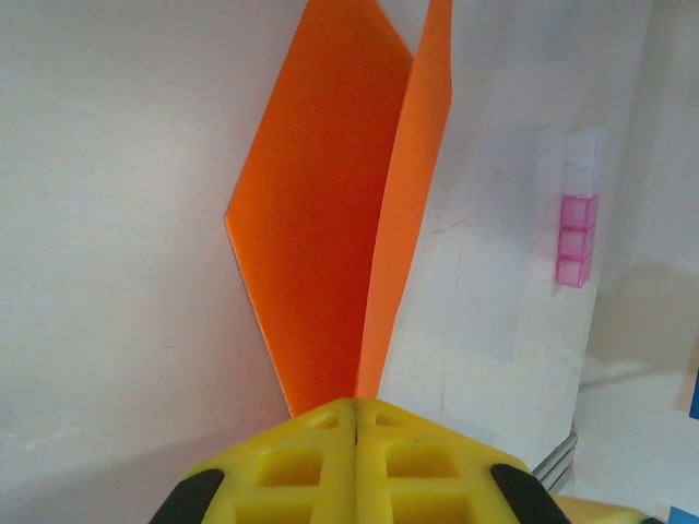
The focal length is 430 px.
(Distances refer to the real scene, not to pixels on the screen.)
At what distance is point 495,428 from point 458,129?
24.2cm

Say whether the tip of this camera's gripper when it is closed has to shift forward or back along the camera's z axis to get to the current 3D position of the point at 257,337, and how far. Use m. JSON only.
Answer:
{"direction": "forward", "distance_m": 0.046}

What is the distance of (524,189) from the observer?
1.013ft

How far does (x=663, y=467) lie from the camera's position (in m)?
0.594

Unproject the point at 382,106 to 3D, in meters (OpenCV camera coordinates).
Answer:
(0.013, -0.060, 0.165)

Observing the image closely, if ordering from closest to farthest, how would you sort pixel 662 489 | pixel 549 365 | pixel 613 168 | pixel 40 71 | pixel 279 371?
pixel 40 71, pixel 279 371, pixel 549 365, pixel 613 168, pixel 662 489

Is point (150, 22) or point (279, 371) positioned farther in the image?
point (279, 371)

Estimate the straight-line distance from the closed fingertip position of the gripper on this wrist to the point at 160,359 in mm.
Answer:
58

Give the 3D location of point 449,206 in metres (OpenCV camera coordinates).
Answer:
(0.052, -0.029, 0.226)

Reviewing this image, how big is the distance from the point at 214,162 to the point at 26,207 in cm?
4.6

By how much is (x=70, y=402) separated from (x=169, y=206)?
52 millimetres

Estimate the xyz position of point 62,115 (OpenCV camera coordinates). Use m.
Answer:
(-0.061, -0.031, 0.090)

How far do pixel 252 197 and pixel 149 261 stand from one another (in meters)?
0.036

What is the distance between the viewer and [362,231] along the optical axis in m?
0.164

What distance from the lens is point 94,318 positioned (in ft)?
0.331

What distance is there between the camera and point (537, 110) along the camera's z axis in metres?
0.306

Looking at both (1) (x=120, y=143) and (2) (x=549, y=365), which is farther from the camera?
(2) (x=549, y=365)

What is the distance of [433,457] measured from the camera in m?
0.071

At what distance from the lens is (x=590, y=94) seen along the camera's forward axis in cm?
41.2

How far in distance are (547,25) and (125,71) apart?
0.992ft

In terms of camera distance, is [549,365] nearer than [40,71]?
No

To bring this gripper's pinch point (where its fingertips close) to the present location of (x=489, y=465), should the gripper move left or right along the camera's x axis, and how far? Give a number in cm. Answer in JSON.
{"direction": "right", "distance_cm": 1.9}

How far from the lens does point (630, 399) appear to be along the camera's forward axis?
2.041 ft

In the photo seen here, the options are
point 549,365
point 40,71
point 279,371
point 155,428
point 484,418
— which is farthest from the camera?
point 549,365

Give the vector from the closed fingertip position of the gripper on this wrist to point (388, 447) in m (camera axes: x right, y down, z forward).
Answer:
(0.005, -0.004, -0.023)

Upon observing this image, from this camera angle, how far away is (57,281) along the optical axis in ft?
0.308

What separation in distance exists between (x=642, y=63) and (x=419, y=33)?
652mm
